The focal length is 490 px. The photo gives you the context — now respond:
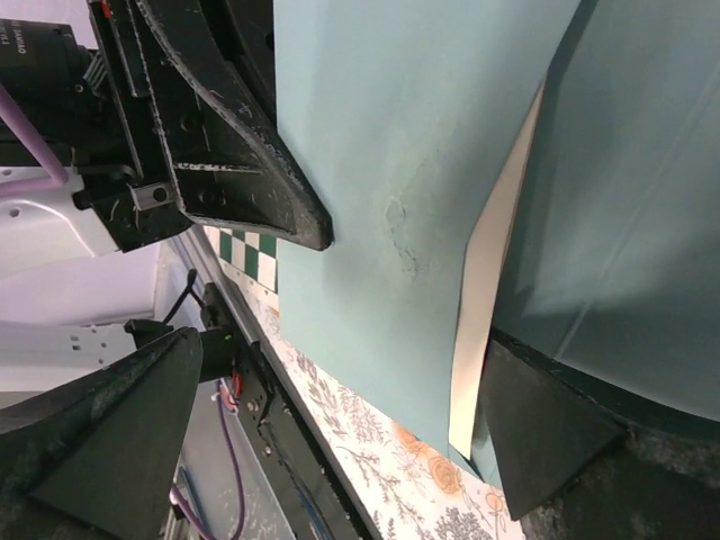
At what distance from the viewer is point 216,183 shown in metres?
0.20

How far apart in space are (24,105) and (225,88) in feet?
0.41

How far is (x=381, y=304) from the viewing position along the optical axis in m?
0.15

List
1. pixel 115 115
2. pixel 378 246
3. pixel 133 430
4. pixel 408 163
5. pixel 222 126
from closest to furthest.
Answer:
pixel 133 430, pixel 408 163, pixel 378 246, pixel 222 126, pixel 115 115

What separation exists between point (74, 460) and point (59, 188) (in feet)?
0.86

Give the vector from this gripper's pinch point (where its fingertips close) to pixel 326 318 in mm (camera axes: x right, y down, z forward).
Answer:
(-6, -1, 39)

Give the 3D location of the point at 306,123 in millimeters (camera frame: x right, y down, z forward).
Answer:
(-16, -44, 146)

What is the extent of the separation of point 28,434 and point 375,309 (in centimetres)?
10.4

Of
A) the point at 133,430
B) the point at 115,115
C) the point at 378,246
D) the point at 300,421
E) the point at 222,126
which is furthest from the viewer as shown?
the point at 300,421

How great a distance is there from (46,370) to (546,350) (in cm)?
44.5

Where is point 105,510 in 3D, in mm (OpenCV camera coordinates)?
(-47, 44, 86)

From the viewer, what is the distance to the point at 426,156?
0.11 m

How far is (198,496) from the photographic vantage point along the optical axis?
0.82m

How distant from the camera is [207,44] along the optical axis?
16.8 cm

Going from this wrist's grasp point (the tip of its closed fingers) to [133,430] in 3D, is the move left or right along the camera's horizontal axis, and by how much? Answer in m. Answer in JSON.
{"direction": "left", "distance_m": 0.039}

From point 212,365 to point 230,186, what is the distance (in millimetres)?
429

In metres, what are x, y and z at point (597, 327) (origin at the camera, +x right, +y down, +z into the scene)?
(0.052, 0.013, 0.109)

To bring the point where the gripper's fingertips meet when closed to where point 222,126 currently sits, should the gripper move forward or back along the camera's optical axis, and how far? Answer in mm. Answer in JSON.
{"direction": "forward", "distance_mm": 31}

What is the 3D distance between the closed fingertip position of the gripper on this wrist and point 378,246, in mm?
30

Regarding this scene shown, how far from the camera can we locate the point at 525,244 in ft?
0.37

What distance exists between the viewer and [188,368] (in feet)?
0.44

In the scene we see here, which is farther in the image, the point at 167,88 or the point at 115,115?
the point at 115,115

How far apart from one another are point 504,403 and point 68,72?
0.24 m

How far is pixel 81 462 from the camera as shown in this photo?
7.8 cm

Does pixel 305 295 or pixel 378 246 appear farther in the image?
pixel 305 295

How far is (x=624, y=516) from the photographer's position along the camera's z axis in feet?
0.23

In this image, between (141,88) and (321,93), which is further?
(141,88)
